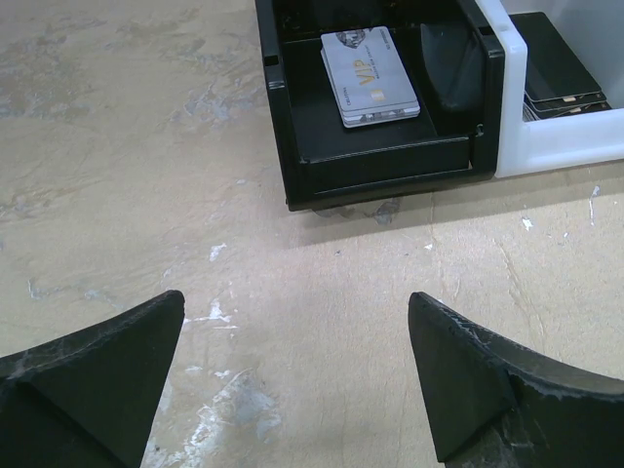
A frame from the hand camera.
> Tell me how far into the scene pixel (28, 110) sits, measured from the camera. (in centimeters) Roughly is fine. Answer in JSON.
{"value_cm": 29}
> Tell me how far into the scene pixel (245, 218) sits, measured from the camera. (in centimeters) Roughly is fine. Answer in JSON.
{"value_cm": 24}
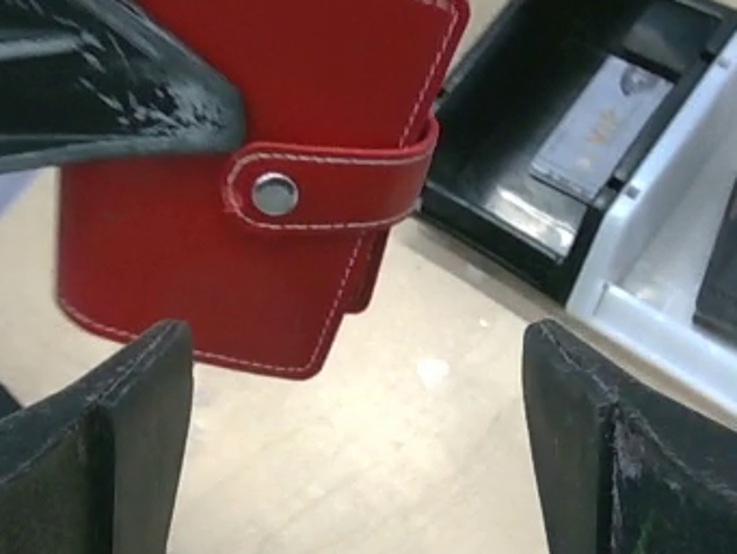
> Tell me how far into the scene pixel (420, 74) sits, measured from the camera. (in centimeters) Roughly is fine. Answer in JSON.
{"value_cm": 17}
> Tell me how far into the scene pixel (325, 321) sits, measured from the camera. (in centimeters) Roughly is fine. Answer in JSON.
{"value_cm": 21}
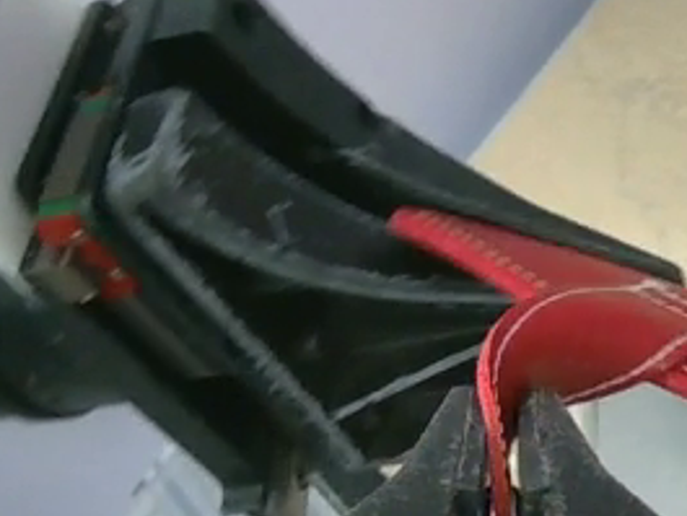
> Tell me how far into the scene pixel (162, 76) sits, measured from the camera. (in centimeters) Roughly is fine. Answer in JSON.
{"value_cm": 19}
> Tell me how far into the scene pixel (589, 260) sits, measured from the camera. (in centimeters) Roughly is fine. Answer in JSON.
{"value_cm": 19}
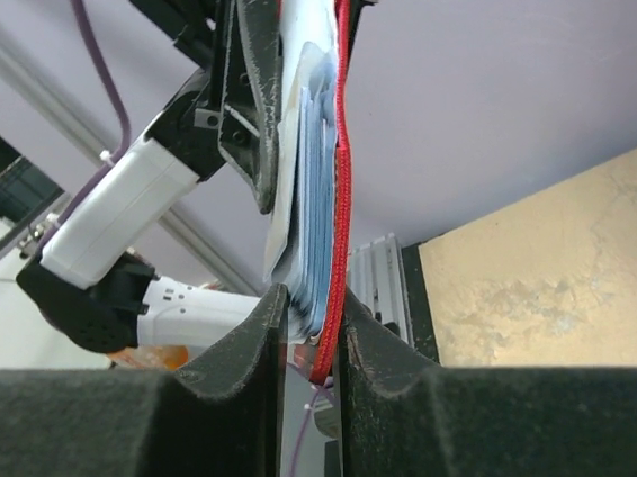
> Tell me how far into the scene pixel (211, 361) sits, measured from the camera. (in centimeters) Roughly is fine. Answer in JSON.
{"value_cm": 8}
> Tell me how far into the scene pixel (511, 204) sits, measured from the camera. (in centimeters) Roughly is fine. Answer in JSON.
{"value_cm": 68}
